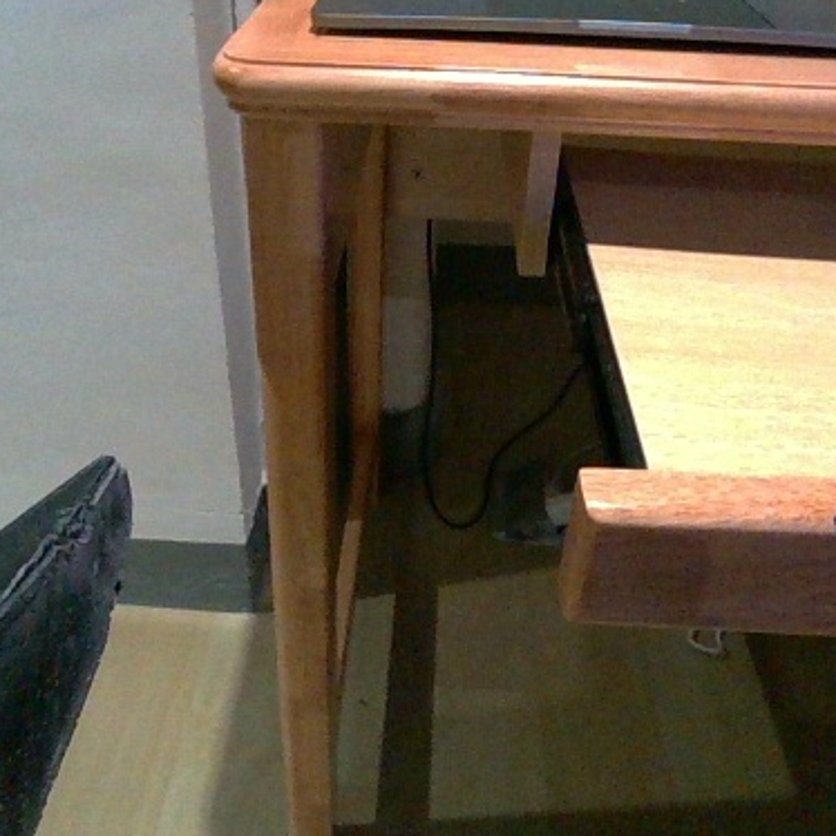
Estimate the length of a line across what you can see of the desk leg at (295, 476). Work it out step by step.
True size: about 3.8 cm
Opposite edges: (268, 478), (332, 474)
Apparent size = sqrt((332 - 268)^2 + (478 - 474)^2) = 64 px
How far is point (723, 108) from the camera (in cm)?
36.7
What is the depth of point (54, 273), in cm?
76.2
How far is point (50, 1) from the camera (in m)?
0.646
